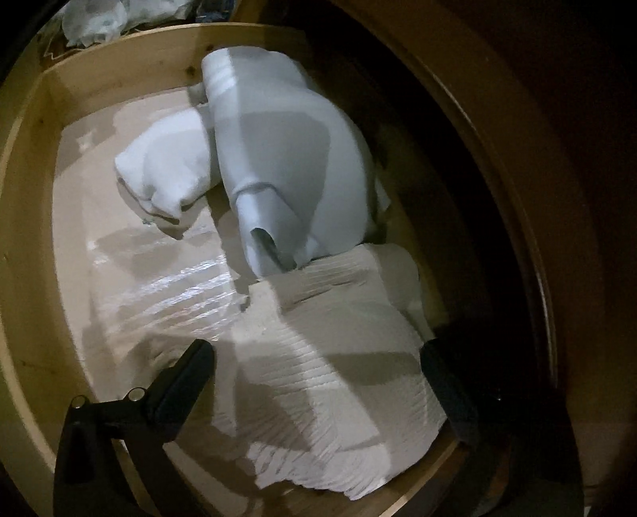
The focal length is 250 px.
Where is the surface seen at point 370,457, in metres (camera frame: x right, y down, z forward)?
(0.026, 0.093, 0.093)

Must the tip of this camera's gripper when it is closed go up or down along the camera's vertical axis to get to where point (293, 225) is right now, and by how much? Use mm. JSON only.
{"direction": "up", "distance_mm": 58}

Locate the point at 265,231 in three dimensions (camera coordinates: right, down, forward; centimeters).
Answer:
(-2.5, -1.9, 11.7)

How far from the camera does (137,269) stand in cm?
12.2

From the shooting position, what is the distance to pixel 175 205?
12.0 cm

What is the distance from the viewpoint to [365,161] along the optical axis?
131 millimetres

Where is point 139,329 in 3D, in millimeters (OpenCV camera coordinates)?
(-105, 35, 115)

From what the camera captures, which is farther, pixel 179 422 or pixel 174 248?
pixel 174 248

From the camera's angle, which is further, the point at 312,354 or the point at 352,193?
the point at 352,193

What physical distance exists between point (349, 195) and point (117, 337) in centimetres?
16.1

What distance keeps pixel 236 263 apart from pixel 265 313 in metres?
0.053

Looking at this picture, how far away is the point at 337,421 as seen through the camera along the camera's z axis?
95 mm

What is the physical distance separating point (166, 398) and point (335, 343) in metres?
0.076

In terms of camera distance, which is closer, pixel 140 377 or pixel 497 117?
pixel 497 117

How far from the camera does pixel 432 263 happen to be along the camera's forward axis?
7.90 inches

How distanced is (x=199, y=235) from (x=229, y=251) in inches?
0.90

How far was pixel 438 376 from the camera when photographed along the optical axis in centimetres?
8.4

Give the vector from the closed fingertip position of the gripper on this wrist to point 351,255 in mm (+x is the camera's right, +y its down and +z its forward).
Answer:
(19, -45, 13)

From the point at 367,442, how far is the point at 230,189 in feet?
0.451

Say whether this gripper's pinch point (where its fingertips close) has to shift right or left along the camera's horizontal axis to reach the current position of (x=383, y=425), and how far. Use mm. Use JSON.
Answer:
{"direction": "right", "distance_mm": 31}

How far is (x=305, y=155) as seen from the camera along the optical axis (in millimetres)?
111

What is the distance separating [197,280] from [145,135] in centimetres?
9.8

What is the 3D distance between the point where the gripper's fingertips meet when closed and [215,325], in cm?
6.3

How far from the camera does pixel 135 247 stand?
0.403ft

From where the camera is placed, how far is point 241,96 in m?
0.094
